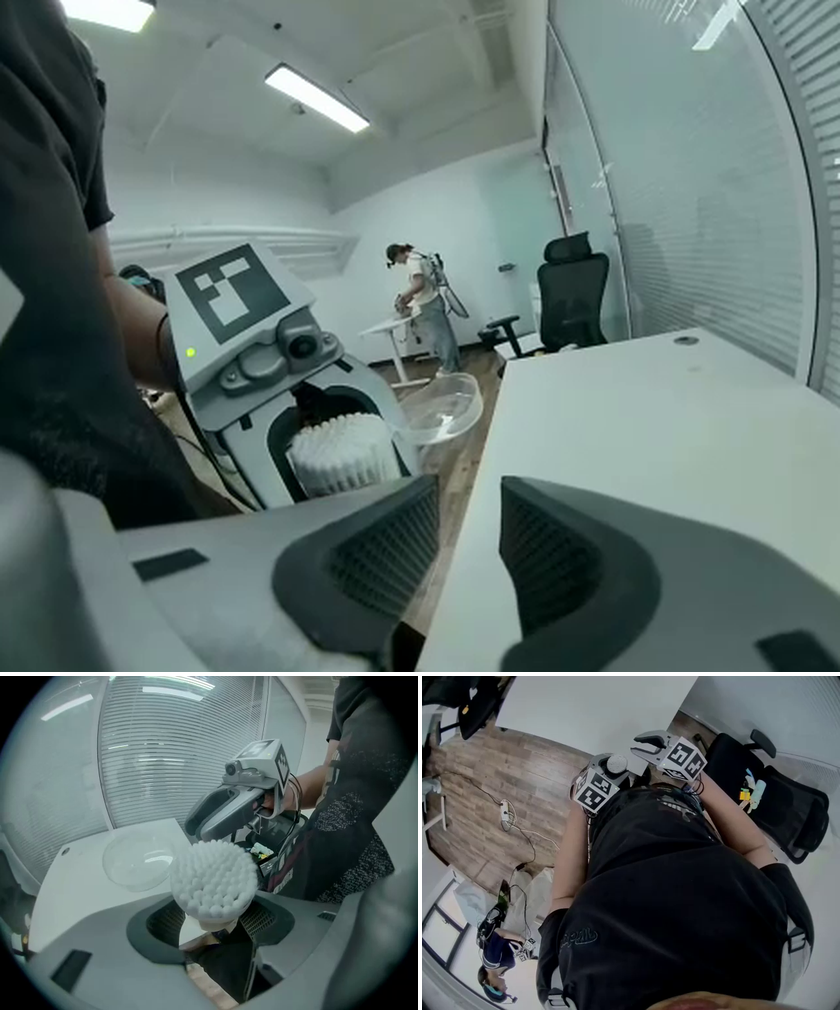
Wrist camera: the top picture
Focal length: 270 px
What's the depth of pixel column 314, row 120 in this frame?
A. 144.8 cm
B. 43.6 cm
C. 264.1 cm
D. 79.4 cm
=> C.
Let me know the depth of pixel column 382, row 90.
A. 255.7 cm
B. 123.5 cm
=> A.
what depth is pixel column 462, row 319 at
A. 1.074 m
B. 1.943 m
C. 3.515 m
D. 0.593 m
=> C.
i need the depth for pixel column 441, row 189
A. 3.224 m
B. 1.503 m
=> A.
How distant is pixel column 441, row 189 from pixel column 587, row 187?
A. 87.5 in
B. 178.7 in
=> A.
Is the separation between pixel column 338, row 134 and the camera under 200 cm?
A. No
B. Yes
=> A.
